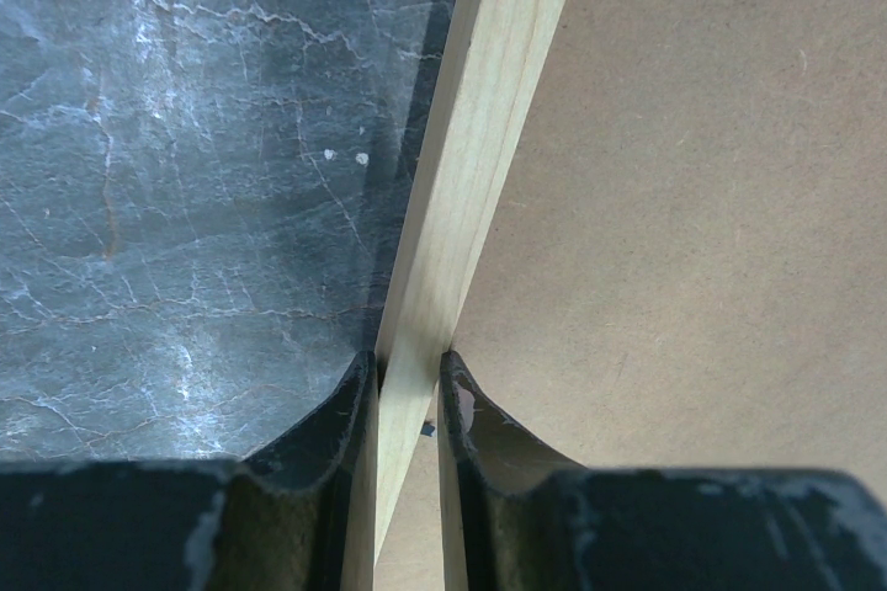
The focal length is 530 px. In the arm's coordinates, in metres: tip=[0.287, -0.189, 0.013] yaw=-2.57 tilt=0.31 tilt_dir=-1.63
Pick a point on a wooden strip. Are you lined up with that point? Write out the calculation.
Wooden strip: pixel (500, 36)
Spot straight below the gripper: (406, 352)
Offset right in the image ≈ 0.016 m
Offset up in the image ≈ 0.085 m
Image right, in the arm's axes = (cos(yaw), sin(yaw)) = (cos(-2.57), sin(-2.57)) = (-0.841, -0.541)
Image up, in the arm's axes = (-sin(yaw), cos(yaw)) = (0.541, -0.841)
Move = offset right · image right + offset up · image up = 0.016 · (-0.841, -0.541) + 0.085 · (0.541, -0.841) = (0.033, -0.080) m
Goal = tip + move = (0.287, -0.189) + (0.033, -0.080) = (0.320, -0.269) m
Length of the move = √(0.033² + (-0.080)²) = 0.087 m
Lined up (within 0.02 m)? 0.087 ≥ 0.02, so no
